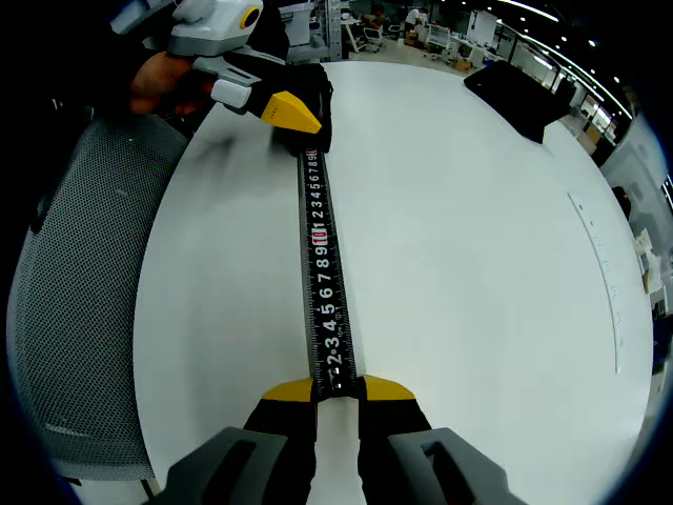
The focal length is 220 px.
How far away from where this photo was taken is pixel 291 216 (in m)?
0.171

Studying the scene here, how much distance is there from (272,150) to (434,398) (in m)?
0.263

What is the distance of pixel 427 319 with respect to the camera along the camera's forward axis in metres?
0.134

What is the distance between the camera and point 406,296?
14.1cm

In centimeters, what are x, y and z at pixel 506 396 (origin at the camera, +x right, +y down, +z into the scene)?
(12.0, 9.4, 10.7)

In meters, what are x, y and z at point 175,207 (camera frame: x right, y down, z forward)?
(-0.177, -0.064, 0.185)

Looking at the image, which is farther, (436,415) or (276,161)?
(276,161)

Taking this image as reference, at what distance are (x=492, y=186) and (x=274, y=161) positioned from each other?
224 mm

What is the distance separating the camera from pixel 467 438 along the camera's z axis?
0.099m

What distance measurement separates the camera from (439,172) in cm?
18.7

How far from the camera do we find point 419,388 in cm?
11.7

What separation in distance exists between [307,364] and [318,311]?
1.43 inches

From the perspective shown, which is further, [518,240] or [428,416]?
[518,240]

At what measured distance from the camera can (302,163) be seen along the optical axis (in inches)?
7.03

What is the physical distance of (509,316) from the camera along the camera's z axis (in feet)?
0.423

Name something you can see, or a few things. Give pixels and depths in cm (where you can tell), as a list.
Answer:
- blade (321, 284): 12.8 cm
- case (313, 97): 15.5 cm
- grey mesh chair (74, 263)

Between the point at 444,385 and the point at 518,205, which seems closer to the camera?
the point at 444,385

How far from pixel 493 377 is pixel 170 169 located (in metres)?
0.425
